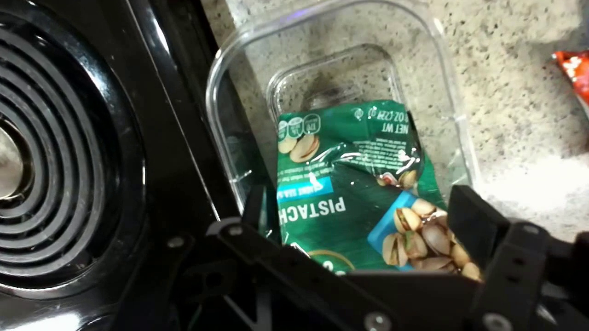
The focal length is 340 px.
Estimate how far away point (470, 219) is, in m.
0.14
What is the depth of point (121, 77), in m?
0.22
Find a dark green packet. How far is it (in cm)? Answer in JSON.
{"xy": [352, 156], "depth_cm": 19.8}
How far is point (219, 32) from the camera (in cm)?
25.6
